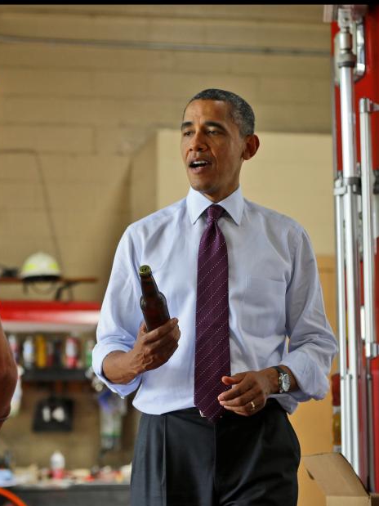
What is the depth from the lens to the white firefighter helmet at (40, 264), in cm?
796.5
